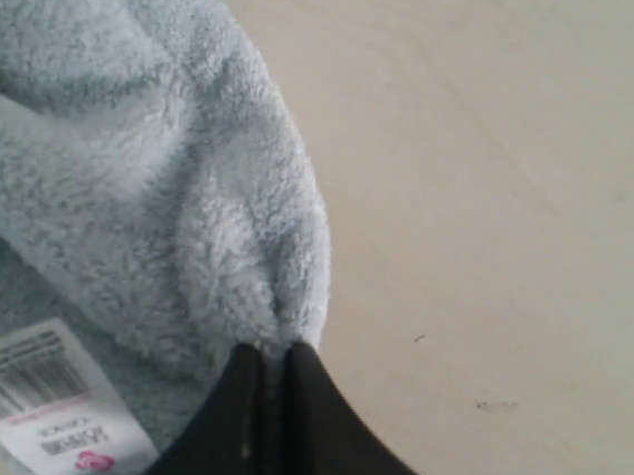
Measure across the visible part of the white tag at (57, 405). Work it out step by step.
Real span ≈ 3.1 cm
Edge pixels: (3, 446), (102, 372)
Span in the image = √((102 − 3)² + (446 − 372)²) = 124 px
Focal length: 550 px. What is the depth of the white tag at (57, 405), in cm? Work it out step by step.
Distance = focal length × real span ÷ span in the image = 550 × 3.1 ÷ 124 = 13.8 cm
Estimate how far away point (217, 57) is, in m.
0.129
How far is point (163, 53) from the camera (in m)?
0.130
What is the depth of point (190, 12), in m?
0.130
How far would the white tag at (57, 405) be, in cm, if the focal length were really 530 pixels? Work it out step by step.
Distance = focal length × real span ÷ span in the image = 530 × 3.1 ÷ 124 = 13.2 cm
